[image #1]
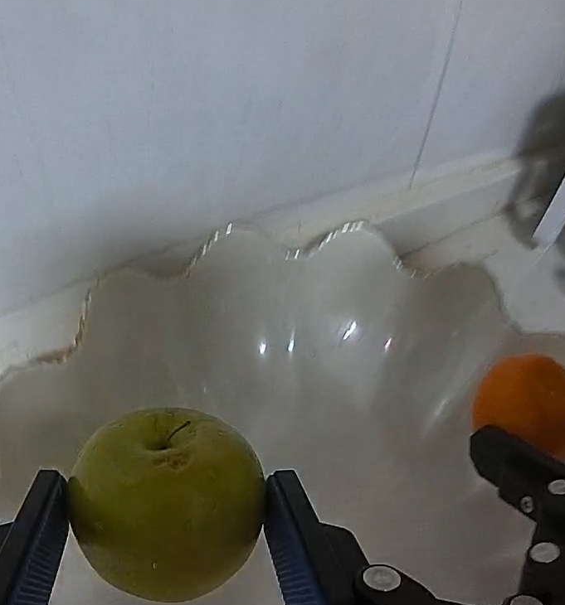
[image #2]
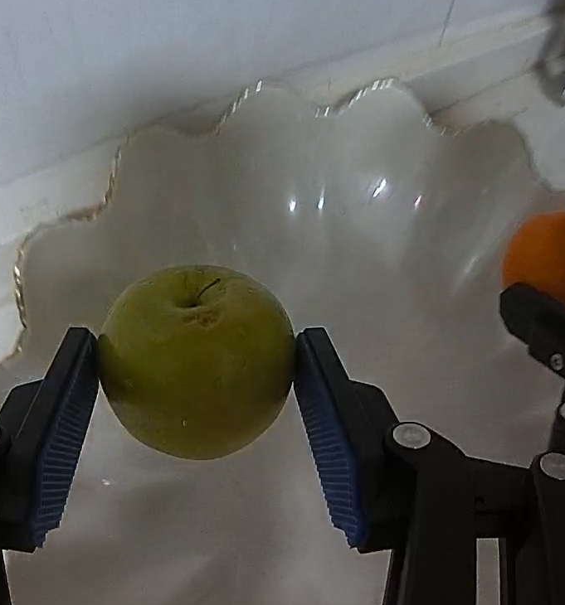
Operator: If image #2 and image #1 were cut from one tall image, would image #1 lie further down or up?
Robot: up
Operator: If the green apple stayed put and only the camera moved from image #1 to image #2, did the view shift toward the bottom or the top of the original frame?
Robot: the bottom
